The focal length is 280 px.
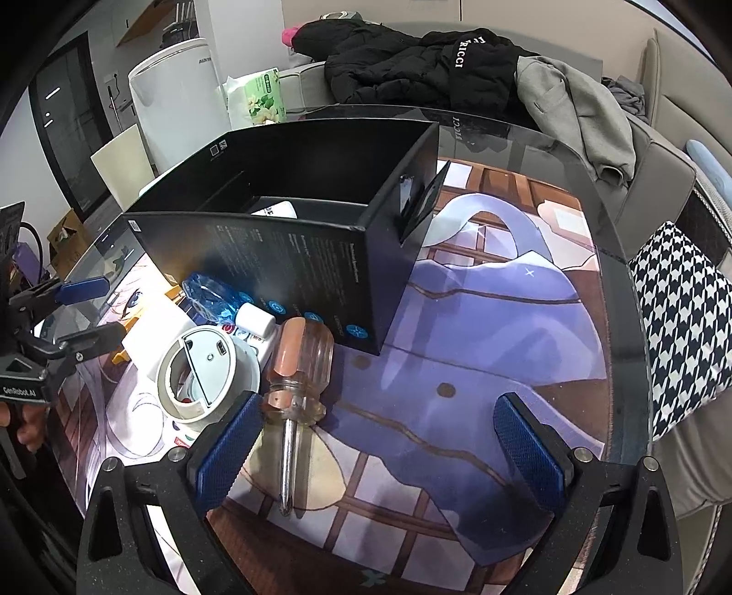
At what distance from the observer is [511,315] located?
14.3cm

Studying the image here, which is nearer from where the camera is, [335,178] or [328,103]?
[335,178]

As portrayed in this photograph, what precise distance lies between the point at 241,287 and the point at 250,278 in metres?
0.01

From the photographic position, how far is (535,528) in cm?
8.1

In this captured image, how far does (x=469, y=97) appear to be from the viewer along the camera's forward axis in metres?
0.52

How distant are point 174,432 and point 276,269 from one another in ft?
0.33

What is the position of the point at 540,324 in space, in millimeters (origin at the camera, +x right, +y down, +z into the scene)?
(90, 4, 139)

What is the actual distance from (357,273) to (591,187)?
1.123 feet

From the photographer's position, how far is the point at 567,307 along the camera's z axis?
144 millimetres

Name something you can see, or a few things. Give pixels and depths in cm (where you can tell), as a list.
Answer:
- white bottle (275, 209)
- amber handle (295, 380): 10.5 cm
- blue crumpled bottle (215, 295): 12.6 cm
- checked cushion (682, 321)
- black open box (293, 238): 8.4 cm

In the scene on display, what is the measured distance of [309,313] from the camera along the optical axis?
121 millimetres

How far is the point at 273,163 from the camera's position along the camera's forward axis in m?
0.19

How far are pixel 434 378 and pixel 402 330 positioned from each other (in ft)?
0.10

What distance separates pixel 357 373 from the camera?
0.426 feet

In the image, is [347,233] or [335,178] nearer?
[347,233]

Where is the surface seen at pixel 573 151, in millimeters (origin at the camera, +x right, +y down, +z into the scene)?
(319, -273, 318)

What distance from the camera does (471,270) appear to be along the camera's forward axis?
0.16 meters

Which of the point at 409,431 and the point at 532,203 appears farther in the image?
the point at 532,203
